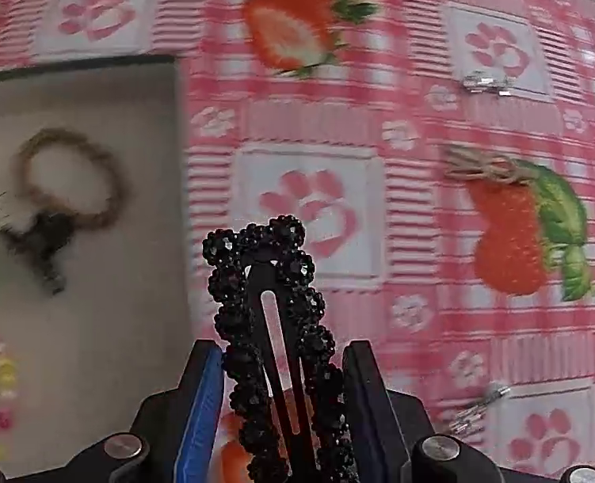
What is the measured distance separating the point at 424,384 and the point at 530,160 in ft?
0.48

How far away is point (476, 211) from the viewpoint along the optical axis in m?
0.25

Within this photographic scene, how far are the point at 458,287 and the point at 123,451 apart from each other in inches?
7.63

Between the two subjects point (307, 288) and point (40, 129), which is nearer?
point (307, 288)

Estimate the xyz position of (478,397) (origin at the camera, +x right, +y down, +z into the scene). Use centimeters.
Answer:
(8.9, 7.7, 22.1)

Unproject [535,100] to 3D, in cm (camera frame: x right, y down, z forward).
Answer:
(15.2, -8.9, 27.7)

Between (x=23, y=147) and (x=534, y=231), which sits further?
(x=534, y=231)

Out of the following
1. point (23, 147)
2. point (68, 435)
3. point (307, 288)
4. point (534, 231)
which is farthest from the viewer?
point (534, 231)

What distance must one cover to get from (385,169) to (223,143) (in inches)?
3.29

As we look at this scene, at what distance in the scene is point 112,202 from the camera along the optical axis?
21.7 centimetres

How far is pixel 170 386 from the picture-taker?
0.20 m

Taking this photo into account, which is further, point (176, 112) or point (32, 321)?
point (176, 112)

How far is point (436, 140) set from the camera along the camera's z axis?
0.845 feet

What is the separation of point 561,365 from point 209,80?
0.24 meters

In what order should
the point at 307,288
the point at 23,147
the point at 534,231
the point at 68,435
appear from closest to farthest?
the point at 307,288 < the point at 68,435 < the point at 23,147 < the point at 534,231

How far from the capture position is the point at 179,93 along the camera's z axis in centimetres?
21.6

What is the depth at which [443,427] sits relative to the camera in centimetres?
21.5

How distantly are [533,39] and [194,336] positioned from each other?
0.29m

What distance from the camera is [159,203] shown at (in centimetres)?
22.1

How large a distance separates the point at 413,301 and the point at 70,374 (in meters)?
0.16

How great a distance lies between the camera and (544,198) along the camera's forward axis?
0.26 m

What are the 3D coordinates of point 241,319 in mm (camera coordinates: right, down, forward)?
(-14, 20, 122)

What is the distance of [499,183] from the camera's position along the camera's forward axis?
0.26 meters
